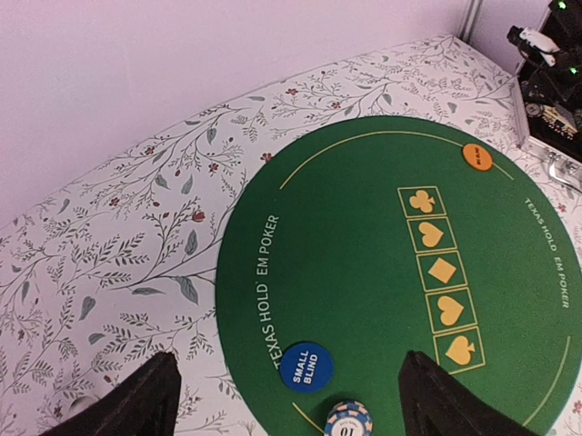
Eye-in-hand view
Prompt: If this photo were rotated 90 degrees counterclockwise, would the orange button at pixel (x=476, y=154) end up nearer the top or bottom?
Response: top

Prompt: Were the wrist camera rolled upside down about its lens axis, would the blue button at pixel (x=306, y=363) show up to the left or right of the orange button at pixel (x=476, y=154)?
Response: right

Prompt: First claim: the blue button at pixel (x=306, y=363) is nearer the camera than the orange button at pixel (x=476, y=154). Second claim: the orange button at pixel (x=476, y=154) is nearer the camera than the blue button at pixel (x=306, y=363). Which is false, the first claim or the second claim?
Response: the second claim

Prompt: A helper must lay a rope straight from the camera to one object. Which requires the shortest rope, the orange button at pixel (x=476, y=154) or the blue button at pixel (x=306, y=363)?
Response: the blue button

